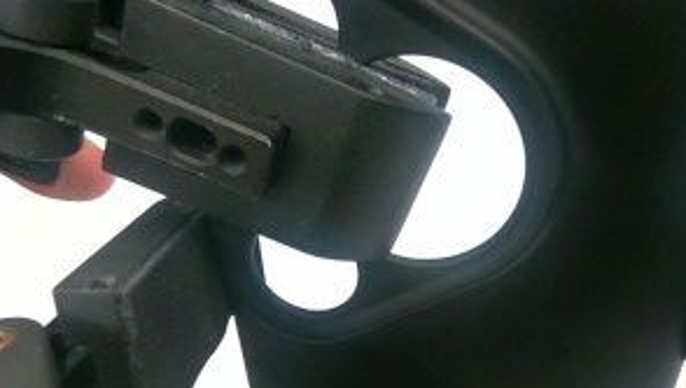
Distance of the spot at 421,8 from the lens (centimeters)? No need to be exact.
about 7 centimeters
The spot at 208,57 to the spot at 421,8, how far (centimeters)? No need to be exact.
about 3 centimeters
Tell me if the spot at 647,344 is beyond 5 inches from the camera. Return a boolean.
false
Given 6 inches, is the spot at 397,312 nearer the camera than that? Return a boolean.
true
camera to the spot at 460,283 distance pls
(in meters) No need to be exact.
about 0.08 meters
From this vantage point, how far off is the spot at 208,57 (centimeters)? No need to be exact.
about 6 centimeters
